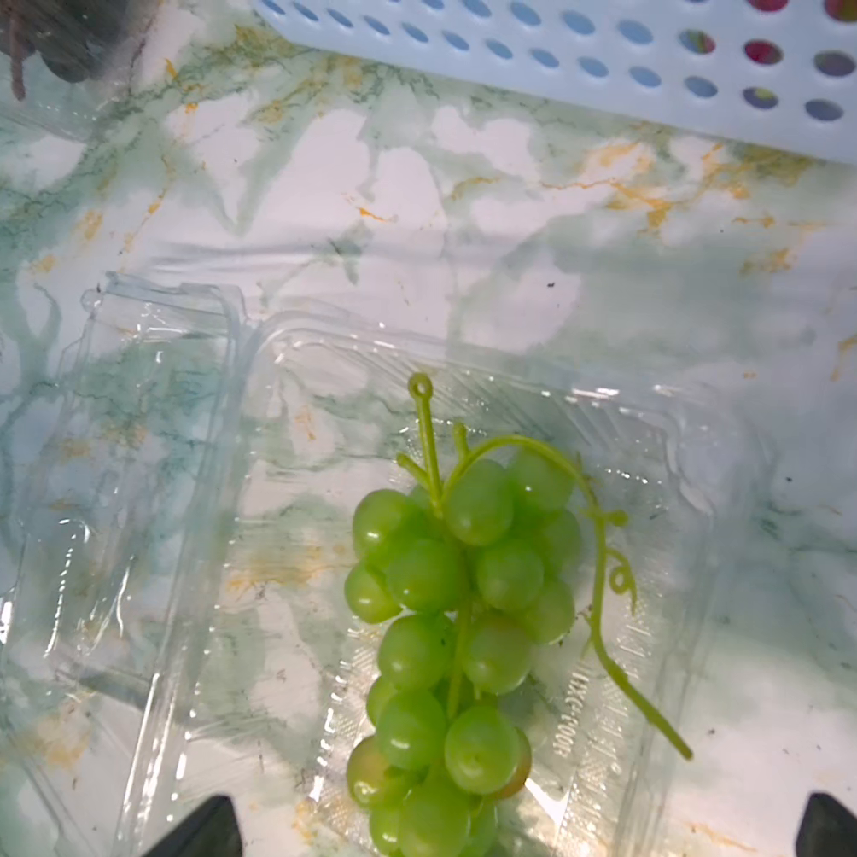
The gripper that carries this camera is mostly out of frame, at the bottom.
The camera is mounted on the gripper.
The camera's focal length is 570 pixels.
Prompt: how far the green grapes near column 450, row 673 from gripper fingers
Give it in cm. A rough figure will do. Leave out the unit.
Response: 6

